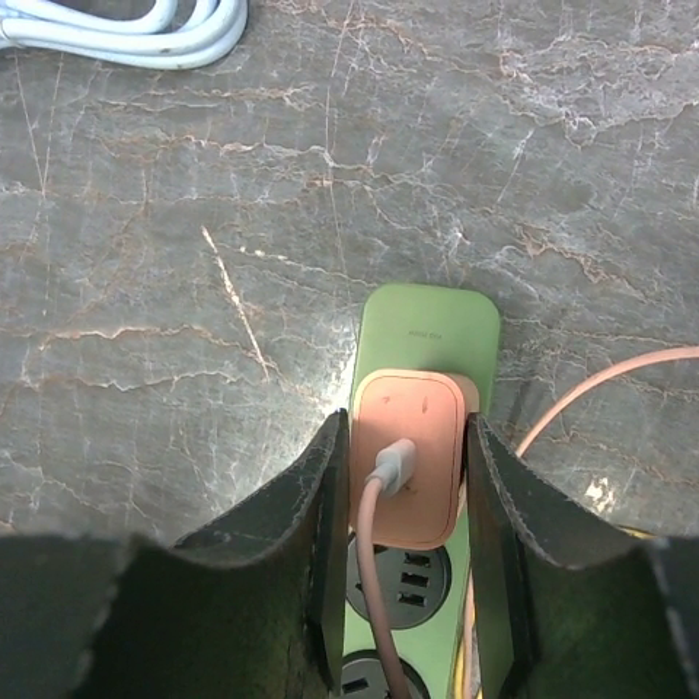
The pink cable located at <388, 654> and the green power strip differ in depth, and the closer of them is the pink cable.
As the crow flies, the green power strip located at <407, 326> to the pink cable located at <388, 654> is 98 mm.
